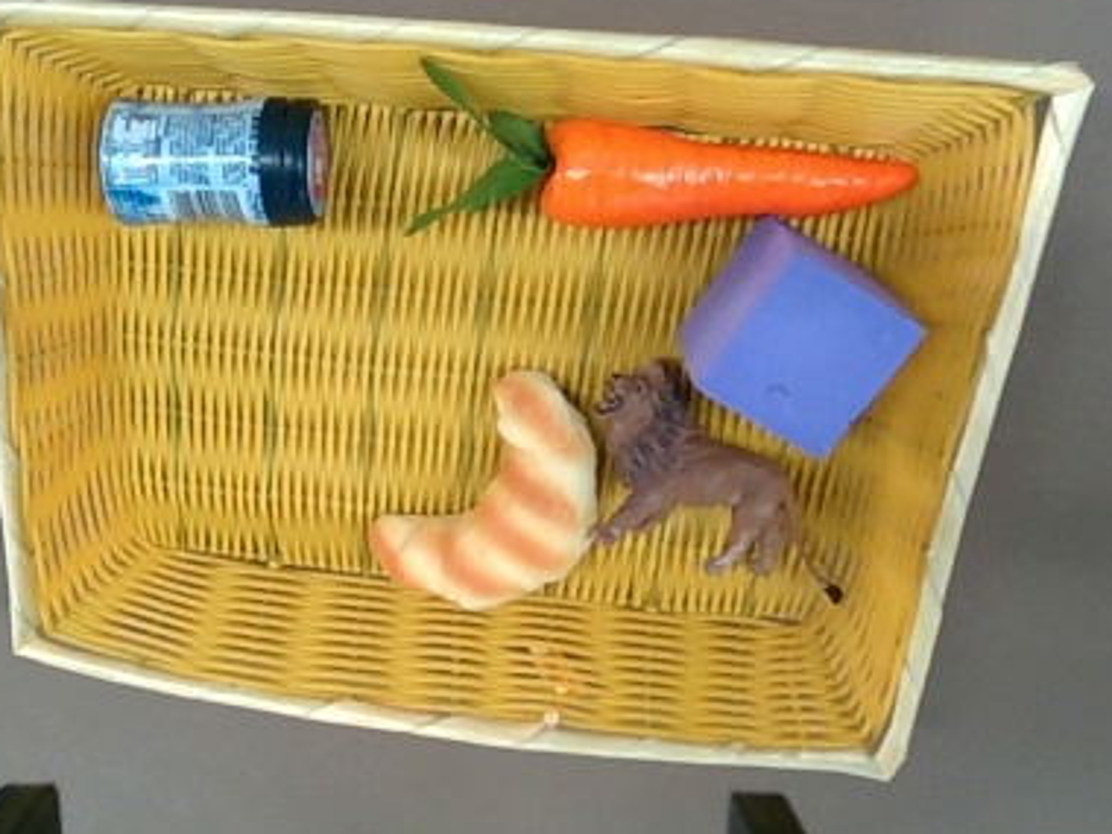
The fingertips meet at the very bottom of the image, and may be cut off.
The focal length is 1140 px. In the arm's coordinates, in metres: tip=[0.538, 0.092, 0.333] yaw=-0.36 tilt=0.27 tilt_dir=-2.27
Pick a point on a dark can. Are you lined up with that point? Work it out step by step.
Dark can: pixel (250, 159)
Where the gripper would land: (520, 259)
Gap right in the image ≈ -0.096 m
Gap up in the image ≈ 0.048 m
Image right, in the arm's axes = (cos(yaw), sin(yaw)) = (cos(-0.36), sin(-0.36)) = (0.936, -0.352)
Image up, in the arm's axes = (-sin(yaw), cos(yaw)) = (0.352, 0.936)
Move = gap right × image right + gap up × image up = -0.096 × (0.936, -0.352) + 0.048 × (0.352, 0.936) = (-0.073, 0.079) m
Goal = tip + move = (0.538, 0.092) + (-0.073, 0.079) = (0.465, 0.171) m
Length of the move = √((-0.073)² + 0.079²) = 0.108 m
Lined up (within 0.02 m)? 0.108 ≥ 0.02, so no
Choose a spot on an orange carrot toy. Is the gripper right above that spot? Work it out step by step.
Orange carrot toy: pixel (607, 174)
Where the gripper would land: (520, 259)
Gap right in the image ≈ 0.034 m
Gap up in the image ≈ 0.041 m
Image right, in the arm's axes = (cos(yaw), sin(yaw)) = (cos(-0.36), sin(-0.36)) = (0.936, -0.352)
Image up, in the arm's axes = (-sin(yaw), cos(yaw)) = (0.352, 0.936)
Move = gap right × image right + gap up × image up = 0.034 × (0.936, -0.352) + 0.041 × (0.352, 0.936) = (0.046, 0.026) m
Goal = tip + move = (0.538, 0.092) + (0.046, 0.026) = (0.584, 0.118) m
Length of the move = √(0.046² + 0.026²) = 0.053 m
Lined up (within 0.02 m)? 0.053 ≥ 0.02, so no
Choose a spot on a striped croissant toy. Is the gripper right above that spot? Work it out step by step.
Striped croissant toy: pixel (490, 554)
Where the gripper would land: (520, 259)
Gap right in the image ≈ -0.012 m
Gap up in the image ≈ -0.122 m
Image right, in the arm's axes = (cos(yaw), sin(yaw)) = (cos(-0.36), sin(-0.36)) = (0.936, -0.352)
Image up, in the arm's axes = (-sin(yaw), cos(yaw)) = (0.352, 0.936)
Move = gap right × image right + gap up × image up = -0.012 × (0.936, -0.352) + (-0.122) × (0.352, 0.936) = (-0.054, -0.110) m
Goal = tip + move = (0.538, 0.092) + (-0.054, -0.110) = (0.484, -0.018) m
Length of the move = √((-0.054)² + (-0.110)²) = 0.123 m
Lined up (within 0.02 m)? 0.123 ≥ 0.02, so no
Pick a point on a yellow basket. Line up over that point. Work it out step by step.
Yellow basket: pixel (223, 393)
Where the gripper would land: (520, 259)
Gap right in the image ≈ -0.132 m
Gap up in the image ≈ -0.064 m
Image right, in the arm's axes = (cos(yaw), sin(yaw)) = (cos(-0.36), sin(-0.36)) = (0.936, -0.352)
Image up, in the arm's axes = (-sin(yaw), cos(yaw)) = (0.352, 0.936)
Move = gap right × image right + gap up × image up = -0.132 × (0.936, -0.352) + (-0.064) × (0.352, 0.936) = (-0.146, -0.013) m
Goal = tip + move = (0.538, 0.092) + (-0.146, -0.013) = (0.392, 0.079) m
Length of the move = √((-0.146)² + (-0.013)²) = 0.147 m
Lined up before moving (within 0.02 m)? 0.147 ≥ 0.02, so no
